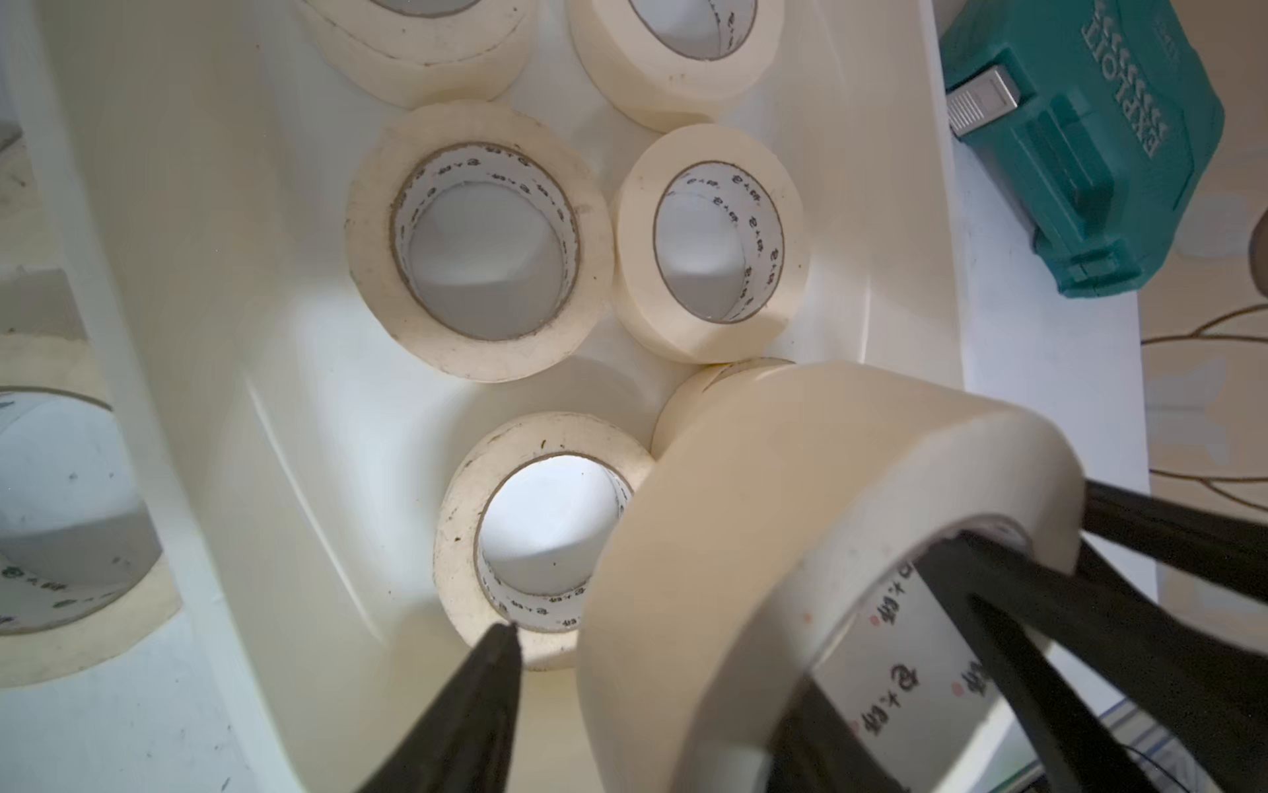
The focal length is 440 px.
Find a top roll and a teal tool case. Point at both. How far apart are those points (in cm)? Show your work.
Top roll: at (675, 75), depth ~ 22.4 cm
Teal tool case: at (1103, 147), depth ~ 32.3 cm
Difference in the image plane ~ 32.4 cm
Depth difference = 32.3 - 22.4 = 9.9 cm
Total distance = sqrt(difference in the image plane**2 + depth difference**2) = sqrt(32.4**2 + 9.9**2) = 33.9 cm
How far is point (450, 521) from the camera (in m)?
0.19
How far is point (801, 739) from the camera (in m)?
0.06
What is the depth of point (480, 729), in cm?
7.0
